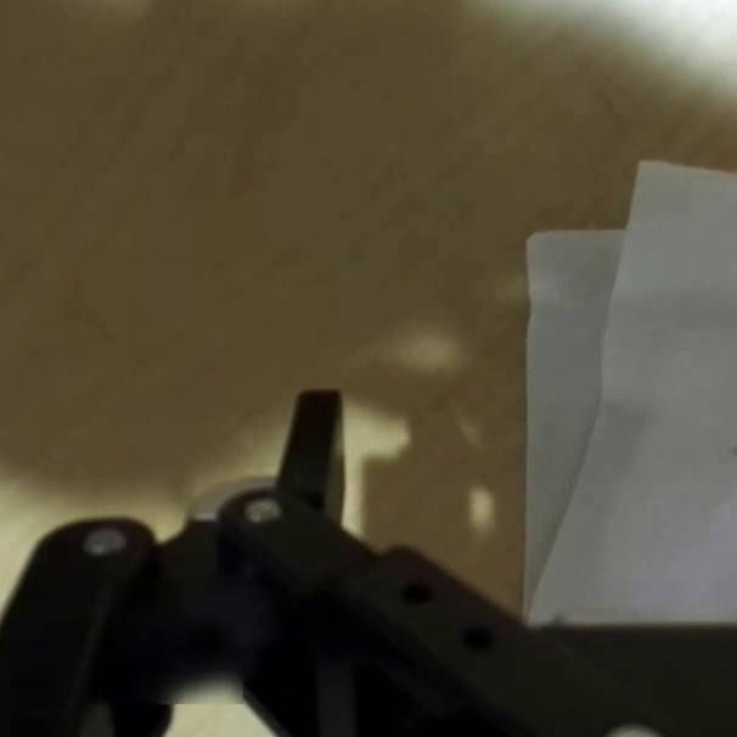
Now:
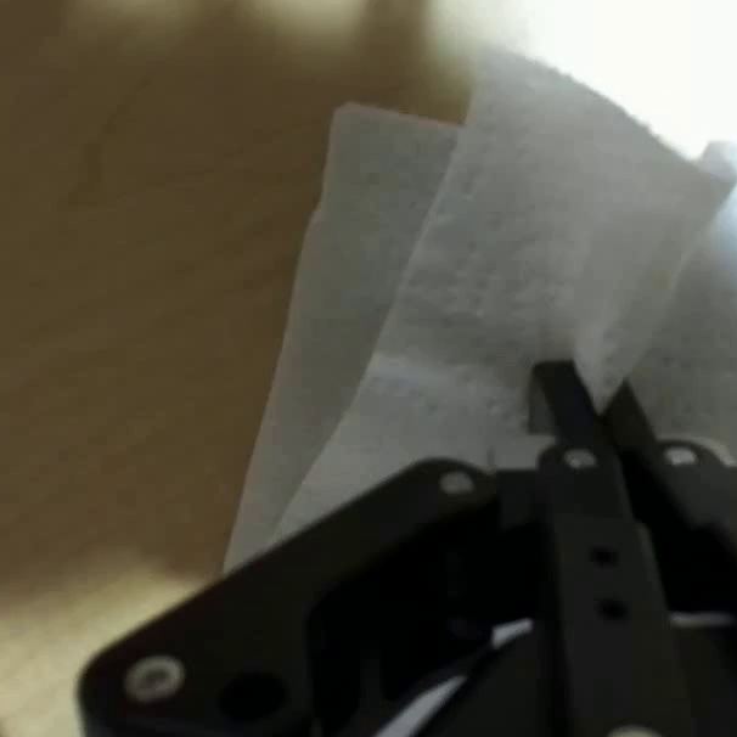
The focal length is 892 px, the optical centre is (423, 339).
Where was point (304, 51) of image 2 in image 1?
[387, 18]
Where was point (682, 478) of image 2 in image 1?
on the gripper
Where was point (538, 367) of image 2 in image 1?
moved
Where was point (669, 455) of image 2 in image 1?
on the gripper
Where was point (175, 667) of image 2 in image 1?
on the gripper
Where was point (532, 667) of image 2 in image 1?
on the gripper
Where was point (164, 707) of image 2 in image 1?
on the gripper
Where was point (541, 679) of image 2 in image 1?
on the gripper
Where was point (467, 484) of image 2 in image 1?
on the gripper
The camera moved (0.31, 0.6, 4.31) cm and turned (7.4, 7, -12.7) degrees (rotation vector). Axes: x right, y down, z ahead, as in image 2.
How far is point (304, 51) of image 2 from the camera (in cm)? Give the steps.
In image 1: (387, 18)
Lens distortion: small
Corrected for the turn = (387, 18) rotated by (-7.4, -7, 12.7) degrees = (338, 128)
Shift in y = 128 − 51 = 77 px
Pixels from centre = 128 − 339 = -211 px
Depth = (focal length × move down − pixels from centre × move ahead) / shift = (892 × 0.6 − (-211) × 4.31) / 77 = (535.2 − (-909.41)) / 77 = 1444.61 / 77 = 18.8 cm
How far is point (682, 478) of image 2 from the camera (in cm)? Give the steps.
In image 1: it moves with the camera, so can't triangulate
Estimated depth ≈ 12.4 cm
